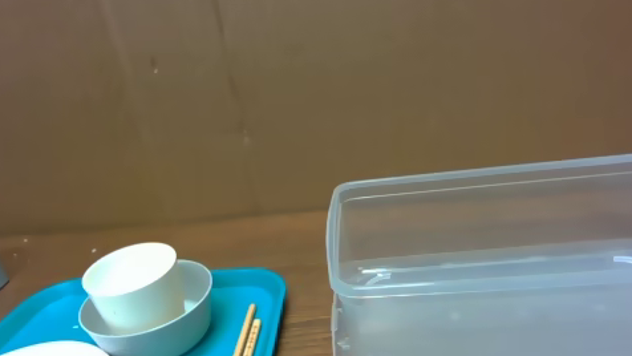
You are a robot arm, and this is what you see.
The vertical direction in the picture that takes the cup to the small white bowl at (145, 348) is down.
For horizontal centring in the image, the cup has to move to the right.
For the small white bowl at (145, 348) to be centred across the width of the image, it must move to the right.
